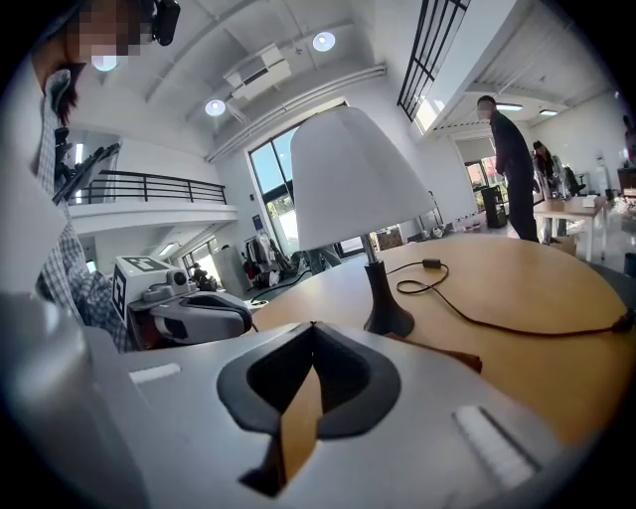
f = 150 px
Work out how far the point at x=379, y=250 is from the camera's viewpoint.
335.9 cm
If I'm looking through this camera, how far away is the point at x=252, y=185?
392.3 cm
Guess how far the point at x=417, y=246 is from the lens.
62.0 cm
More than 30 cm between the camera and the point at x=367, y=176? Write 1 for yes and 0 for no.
0
